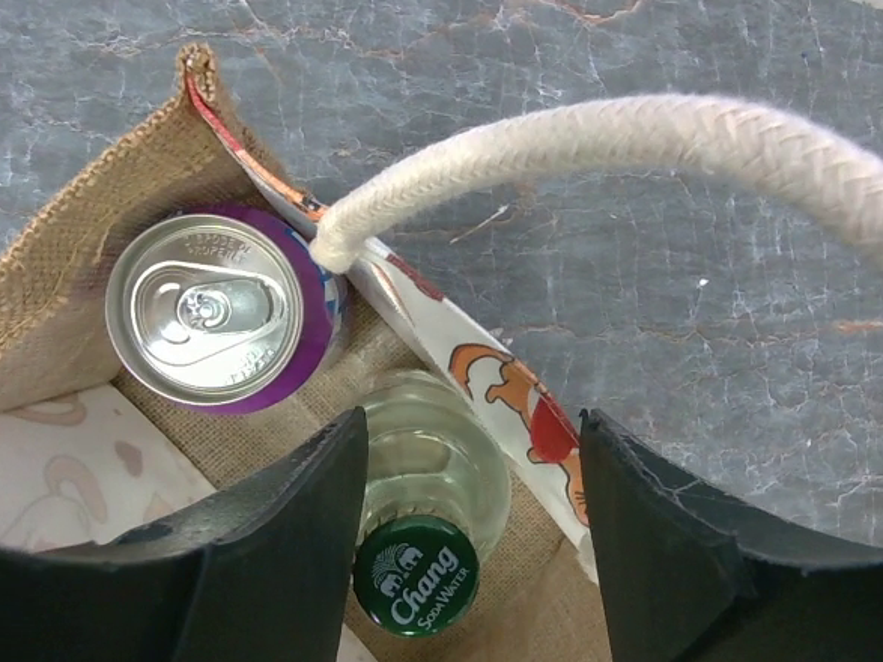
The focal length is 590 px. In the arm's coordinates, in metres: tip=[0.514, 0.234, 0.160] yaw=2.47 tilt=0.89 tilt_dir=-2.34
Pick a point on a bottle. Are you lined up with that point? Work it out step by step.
Bottle: at (420, 572)
Spot straight below the gripper: (464, 420)
Gap right in the picture ≈ -0.014 m
Gap up in the picture ≈ -0.026 m
Picture right, in the arm's axes = (cos(yaw), sin(yaw)) = (cos(2.47), sin(2.47)) = (-0.783, 0.622)
Picture up, in the arm's axes = (-sin(yaw), cos(yaw)) = (-0.622, -0.783)
Move = gap right · picture right + gap up · picture up = -0.014 · (-0.783, 0.622) + (-0.026) · (-0.622, -0.783) = (0.027, 0.012) m
New position = tip + move = (0.514, 0.234) + (0.027, 0.012) = (0.541, 0.246) m
Length of the move = √(0.027² + 0.012²) = 0.030 m
Lined up (within 0.02 m)? 0.030 ≥ 0.02, so no
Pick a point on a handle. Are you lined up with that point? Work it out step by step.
Handle: at (646, 151)
Spot straight below the gripper: (464, 420)
Gap right in the picture ≈ 0.011 m
Gap up in the picture ≈ 0.043 m
Picture right, in the arm's axes = (cos(yaw), sin(yaw)) = (cos(2.47), sin(2.47)) = (-0.783, 0.622)
Picture up, in the arm's axes = (-sin(yaw), cos(yaw)) = (-0.622, -0.783)
Move = gap right · picture right + gap up · picture up = 0.011 · (-0.783, 0.622) + 0.043 · (-0.622, -0.783) = (-0.035, -0.027) m
New position = tip + move = (0.514, 0.234) + (-0.035, -0.027) = (0.479, 0.207) m
Length of the move = √((-0.035)² + (-0.027)²) = 0.044 m
Lined up (within 0.02 m)? 0.044 ≥ 0.02, so no
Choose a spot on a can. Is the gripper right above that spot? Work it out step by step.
Can: at (224, 312)
Spot straight below the gripper: (464, 420)
Gap right in the picture ≈ -0.068 m
Gap up in the picture ≈ 0.031 m
Picture right, in the arm's axes = (cos(yaw), sin(yaw)) = (cos(2.47), sin(2.47)) = (-0.783, 0.622)
Picture up, in the arm's axes = (-sin(yaw), cos(yaw)) = (-0.622, -0.783)
Move = gap right · picture right + gap up · picture up = -0.068 · (-0.783, 0.622) + 0.031 · (-0.622, -0.783) = (0.034, -0.067) m
New position = tip + move = (0.514, 0.234) + (0.034, -0.067) = (0.548, 0.167) m
Length of the move = √(0.034² + (-0.067)²) = 0.075 m
Lined up (within 0.02 m)? 0.075 ≥ 0.02, so no
